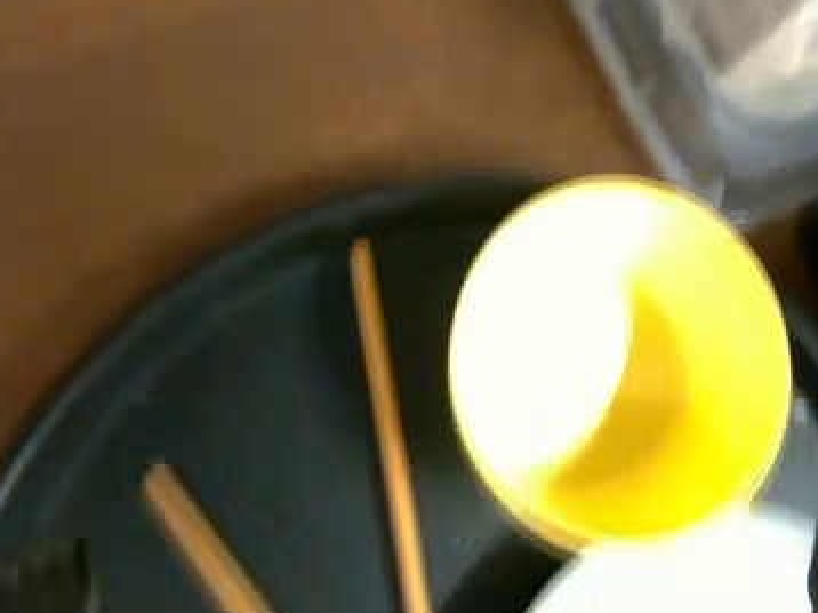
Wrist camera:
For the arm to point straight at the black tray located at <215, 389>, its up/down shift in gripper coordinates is 2.8 in down.
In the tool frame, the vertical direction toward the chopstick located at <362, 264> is down.
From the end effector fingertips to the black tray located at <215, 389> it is 7.2 in.
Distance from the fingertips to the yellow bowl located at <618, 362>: 8.0 in.
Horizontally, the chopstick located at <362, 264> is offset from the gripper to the left.
